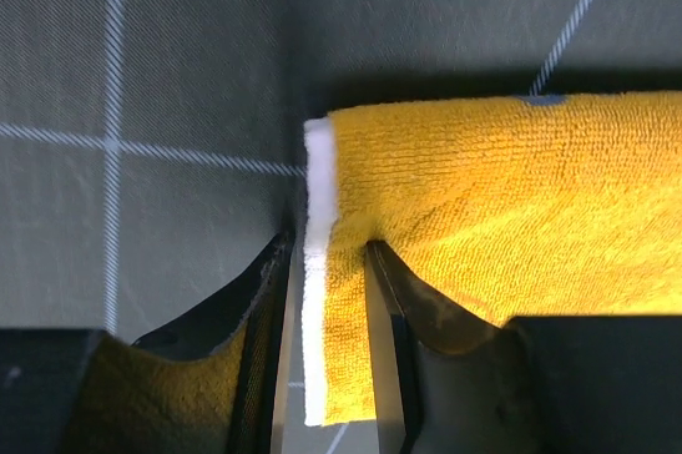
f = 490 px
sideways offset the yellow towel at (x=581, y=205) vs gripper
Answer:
Roughly 7.3 cm to the right for the yellow towel at (x=581, y=205).
